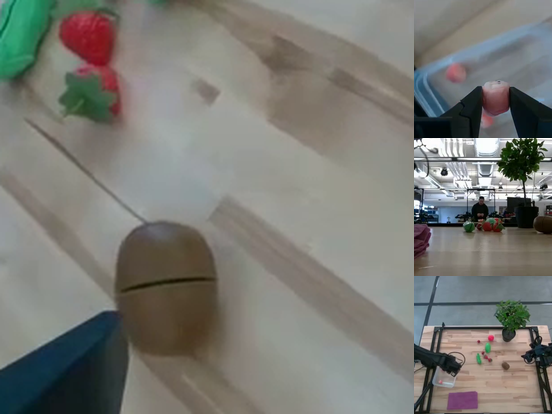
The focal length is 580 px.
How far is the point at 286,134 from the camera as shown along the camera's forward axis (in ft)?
1.009

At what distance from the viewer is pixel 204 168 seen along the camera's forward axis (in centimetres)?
32.6

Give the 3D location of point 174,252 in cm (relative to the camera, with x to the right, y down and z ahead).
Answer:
(-1.5, 2.1, 27.4)

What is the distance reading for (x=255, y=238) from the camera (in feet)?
0.980

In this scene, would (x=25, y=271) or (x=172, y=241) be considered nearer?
(x=172, y=241)

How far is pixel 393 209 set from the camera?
0.268 meters

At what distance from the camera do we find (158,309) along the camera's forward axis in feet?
0.874

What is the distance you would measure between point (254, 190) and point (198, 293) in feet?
0.222

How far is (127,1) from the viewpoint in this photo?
0.393 meters

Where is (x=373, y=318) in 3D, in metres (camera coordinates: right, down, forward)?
(0.077, 0.051, 0.258)

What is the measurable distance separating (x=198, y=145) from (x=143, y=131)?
0.041m

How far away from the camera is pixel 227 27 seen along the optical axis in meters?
0.347

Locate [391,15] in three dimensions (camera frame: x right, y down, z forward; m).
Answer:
(0.097, -0.100, 0.298)

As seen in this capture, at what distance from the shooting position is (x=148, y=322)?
0.880ft

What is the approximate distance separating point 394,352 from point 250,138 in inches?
5.38

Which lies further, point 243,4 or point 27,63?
point 27,63

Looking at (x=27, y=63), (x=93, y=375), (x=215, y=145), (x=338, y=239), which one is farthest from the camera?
(x=27, y=63)

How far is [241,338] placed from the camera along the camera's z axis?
28.7cm

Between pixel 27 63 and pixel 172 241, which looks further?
pixel 27 63

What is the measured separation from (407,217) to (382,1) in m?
0.120

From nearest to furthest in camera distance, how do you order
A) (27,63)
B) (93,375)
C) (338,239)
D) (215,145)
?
(93,375) < (338,239) < (215,145) < (27,63)

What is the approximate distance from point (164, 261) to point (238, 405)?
0.261ft

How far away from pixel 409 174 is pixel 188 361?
0.145m
